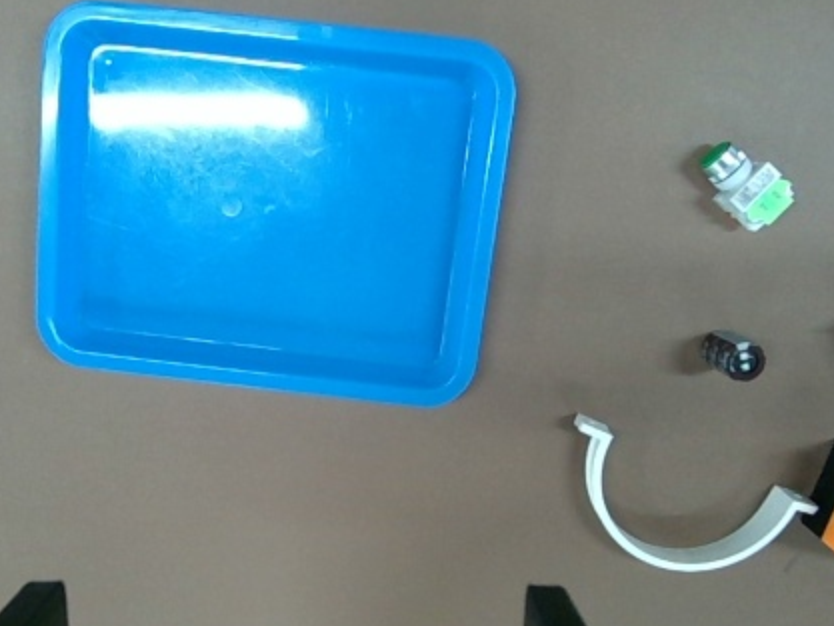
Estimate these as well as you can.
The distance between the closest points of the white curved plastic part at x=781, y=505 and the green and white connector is 6.8 inches.
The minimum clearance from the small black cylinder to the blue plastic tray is 6.6 inches.
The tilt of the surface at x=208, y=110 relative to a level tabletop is 0 deg.
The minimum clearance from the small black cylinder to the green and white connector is 3.0 inches.
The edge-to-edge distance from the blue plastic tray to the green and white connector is 5.5 inches.
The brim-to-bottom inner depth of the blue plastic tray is 1.0 inches.
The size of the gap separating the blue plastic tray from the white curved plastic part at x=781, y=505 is 3.4 inches.
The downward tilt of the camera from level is 79 deg.
